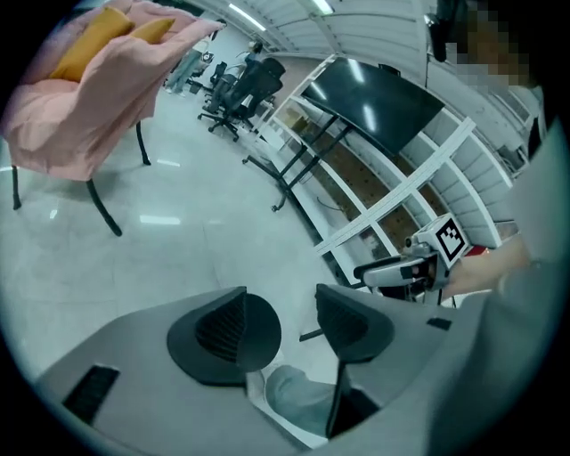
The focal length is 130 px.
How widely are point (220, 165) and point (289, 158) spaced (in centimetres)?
152.4

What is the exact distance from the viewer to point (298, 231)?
4.250 feet

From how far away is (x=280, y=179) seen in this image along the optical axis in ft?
5.04

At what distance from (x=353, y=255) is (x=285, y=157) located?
1987mm

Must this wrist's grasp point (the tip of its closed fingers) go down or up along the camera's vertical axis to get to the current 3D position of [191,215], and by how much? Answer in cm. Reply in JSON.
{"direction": "up", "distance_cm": 9.8}

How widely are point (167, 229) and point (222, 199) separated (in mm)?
423

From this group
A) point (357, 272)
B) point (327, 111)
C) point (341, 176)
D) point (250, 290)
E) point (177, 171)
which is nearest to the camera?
point (357, 272)

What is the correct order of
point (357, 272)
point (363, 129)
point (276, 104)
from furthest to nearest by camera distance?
point (276, 104) → point (363, 129) → point (357, 272)

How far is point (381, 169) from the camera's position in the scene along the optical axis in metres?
1.10

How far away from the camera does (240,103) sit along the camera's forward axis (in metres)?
1.23

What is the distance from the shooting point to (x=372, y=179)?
1.47 meters

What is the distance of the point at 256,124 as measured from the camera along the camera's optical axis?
9.665 feet

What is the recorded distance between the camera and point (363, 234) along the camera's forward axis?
1.54m

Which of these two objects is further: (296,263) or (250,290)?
(296,263)

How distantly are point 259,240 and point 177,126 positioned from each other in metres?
1.44

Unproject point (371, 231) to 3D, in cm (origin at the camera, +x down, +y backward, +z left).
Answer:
(8.3, -148.5, -111.7)

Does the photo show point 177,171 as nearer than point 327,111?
Yes

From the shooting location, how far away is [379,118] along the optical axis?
0.71m

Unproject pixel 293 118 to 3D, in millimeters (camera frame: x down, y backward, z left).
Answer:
(-1503, -1598, -164)

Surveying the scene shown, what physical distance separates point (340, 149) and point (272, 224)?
61.49 inches

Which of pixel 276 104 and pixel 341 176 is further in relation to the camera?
pixel 276 104

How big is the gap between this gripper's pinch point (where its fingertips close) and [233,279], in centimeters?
57.3

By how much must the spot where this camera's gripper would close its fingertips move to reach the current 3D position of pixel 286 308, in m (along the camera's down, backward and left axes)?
(0.413, -0.561, -0.017)

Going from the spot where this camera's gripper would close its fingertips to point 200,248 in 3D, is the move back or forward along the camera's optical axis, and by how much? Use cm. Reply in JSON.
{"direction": "forward", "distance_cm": 45.6}

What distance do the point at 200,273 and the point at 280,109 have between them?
2326mm

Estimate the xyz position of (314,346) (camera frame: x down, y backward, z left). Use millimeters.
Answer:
(708, -610, -192)

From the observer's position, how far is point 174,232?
51.6 cm
